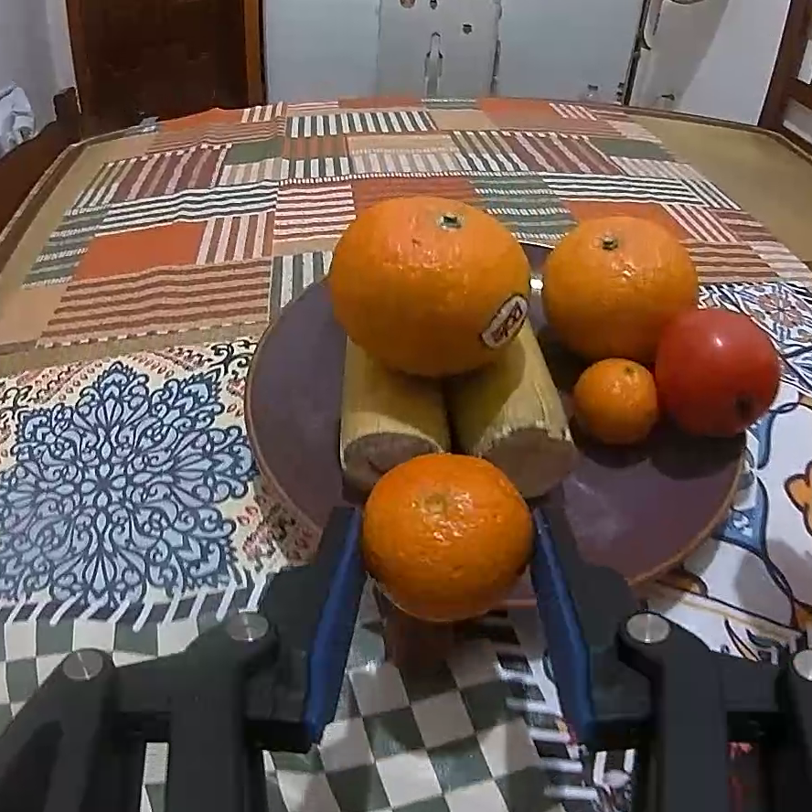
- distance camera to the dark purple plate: 0.186m
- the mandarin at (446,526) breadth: 0.034m
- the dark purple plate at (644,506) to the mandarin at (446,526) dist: 0.108m
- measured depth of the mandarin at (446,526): 0.105m
